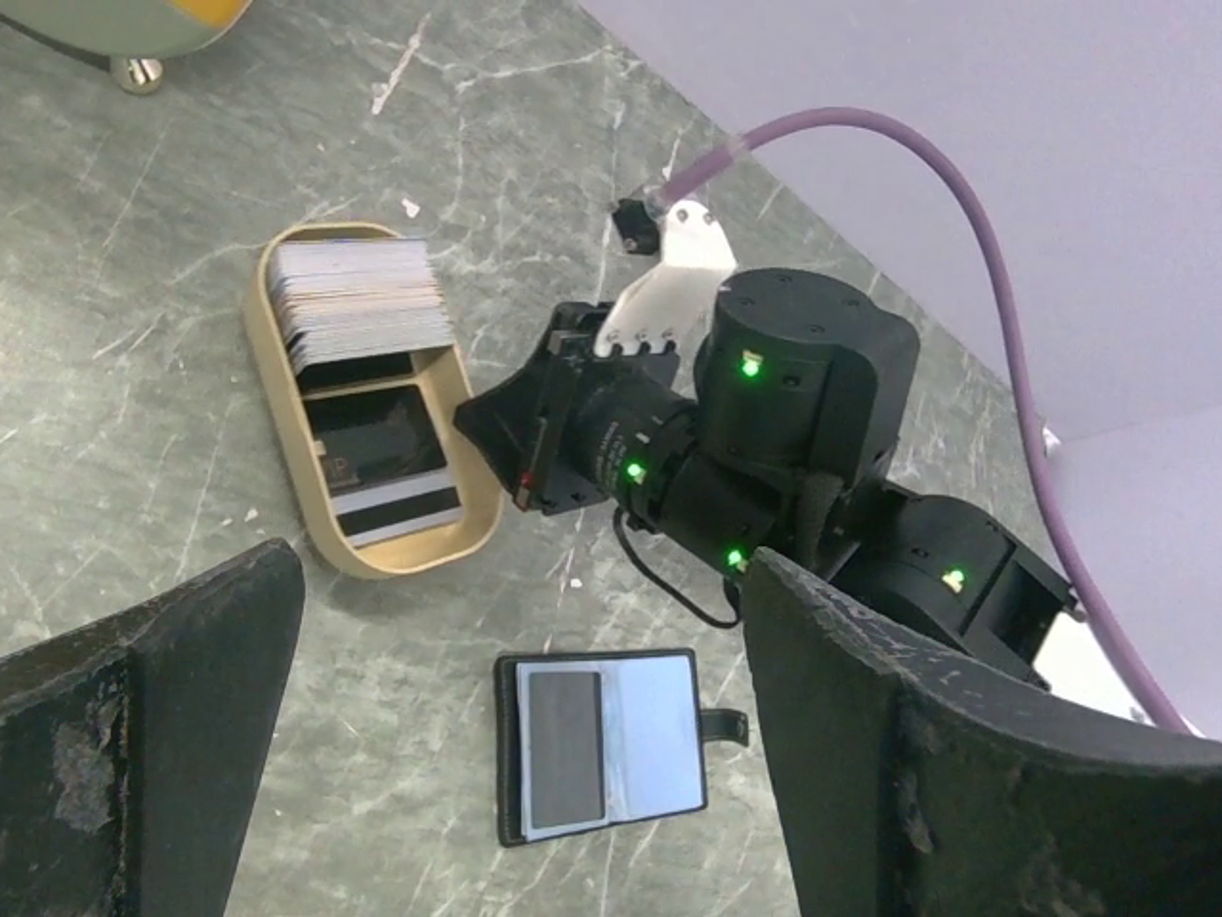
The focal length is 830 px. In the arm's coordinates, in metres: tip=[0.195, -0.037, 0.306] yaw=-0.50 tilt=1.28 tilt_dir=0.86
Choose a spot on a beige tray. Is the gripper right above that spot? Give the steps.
Beige tray: at (422, 549)
Going straight down, the gripper lands at: (161, 663)
Error right in the image ≈ 0.122 m
Error up in the image ≈ 0.069 m
Image right, in the arm's axes = (cos(yaw), sin(yaw)) = (cos(-0.50), sin(-0.50)) = (0.878, -0.479)
Image up, in the arm's axes = (-sin(yaw), cos(yaw)) = (0.479, 0.878)
Move = error right × image right + error up × image up = 0.122 × (0.878, -0.479) + 0.069 × (0.479, 0.878) = (0.140, 0.002) m
Target = tip + move = (0.195, -0.037) + (0.140, 0.002) = (0.335, -0.035) m
Distance to move = √(0.140² + 0.002²) = 0.140 m
Lined up (within 0.02 m)? 0.140 ≥ 0.02, so no
